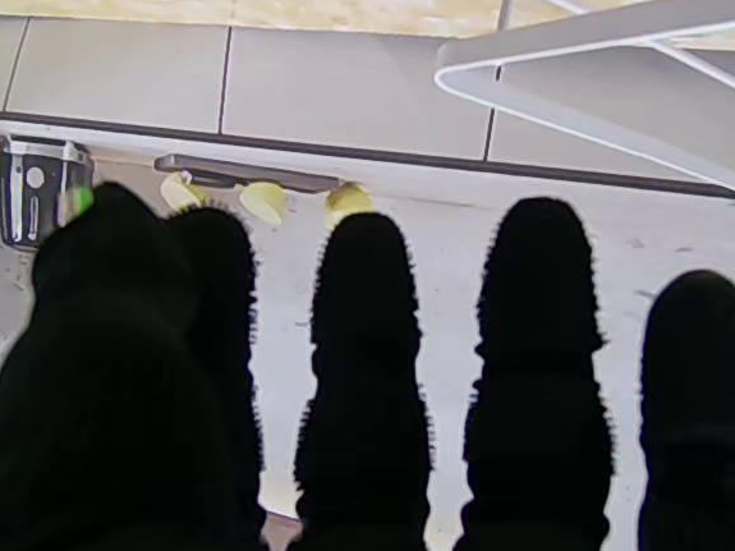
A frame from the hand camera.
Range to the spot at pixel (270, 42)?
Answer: 602 millimetres.
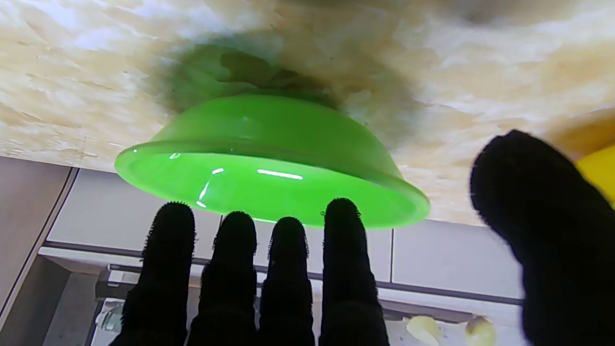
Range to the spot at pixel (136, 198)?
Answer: 392 millimetres.
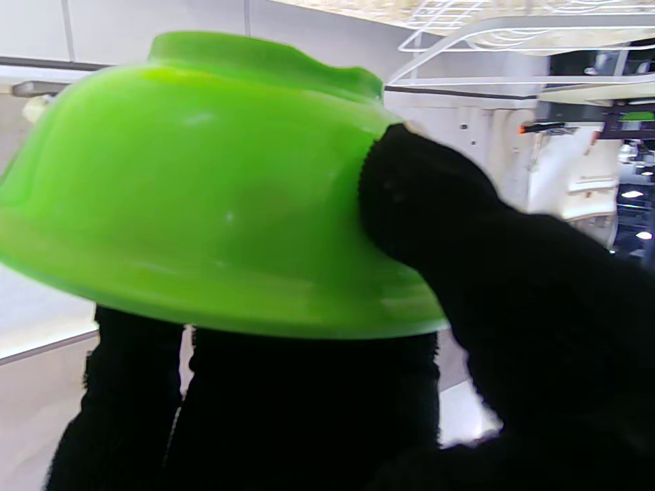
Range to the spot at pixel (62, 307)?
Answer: 427 millimetres.
